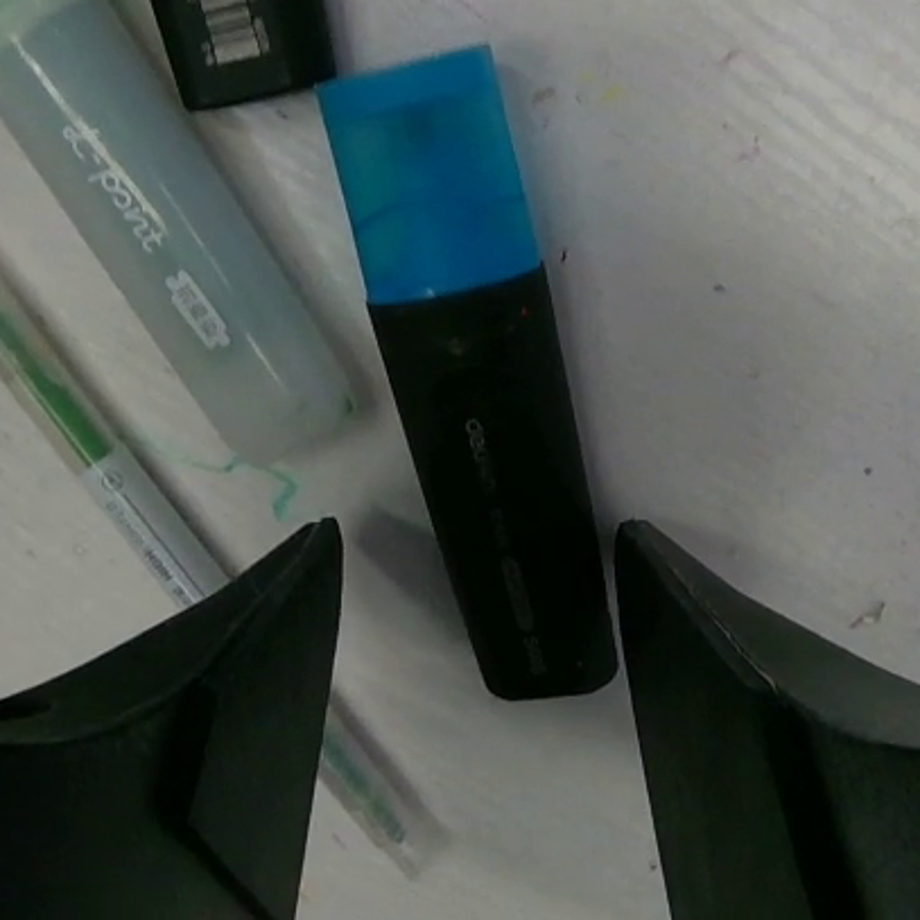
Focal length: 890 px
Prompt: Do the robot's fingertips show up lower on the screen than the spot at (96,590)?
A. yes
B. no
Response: B. no

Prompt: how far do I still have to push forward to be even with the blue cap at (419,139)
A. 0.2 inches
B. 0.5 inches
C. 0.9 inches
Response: C. 0.9 inches

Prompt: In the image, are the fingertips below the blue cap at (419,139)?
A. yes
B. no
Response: A. yes

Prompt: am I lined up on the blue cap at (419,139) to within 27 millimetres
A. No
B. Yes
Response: A. No

